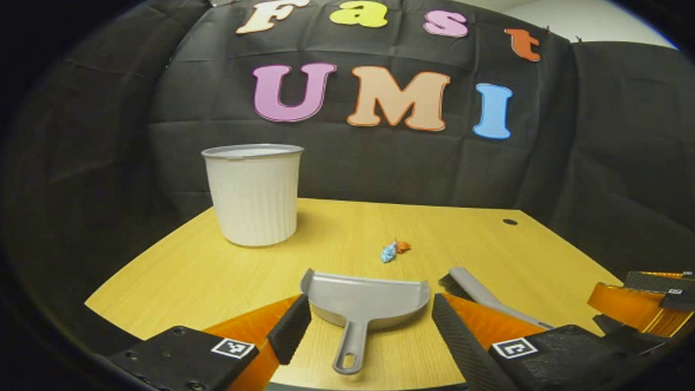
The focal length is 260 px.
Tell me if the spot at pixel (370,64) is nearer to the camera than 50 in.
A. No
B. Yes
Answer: B.
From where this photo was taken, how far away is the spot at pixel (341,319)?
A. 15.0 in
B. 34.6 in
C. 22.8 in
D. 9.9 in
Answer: D.
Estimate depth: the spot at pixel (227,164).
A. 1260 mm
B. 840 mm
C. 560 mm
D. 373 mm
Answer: D.
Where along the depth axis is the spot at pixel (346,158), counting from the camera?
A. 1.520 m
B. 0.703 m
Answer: B.
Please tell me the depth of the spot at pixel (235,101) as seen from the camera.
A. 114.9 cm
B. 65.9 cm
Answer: B.
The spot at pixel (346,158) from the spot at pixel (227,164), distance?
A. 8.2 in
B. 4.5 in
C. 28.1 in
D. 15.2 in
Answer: D.
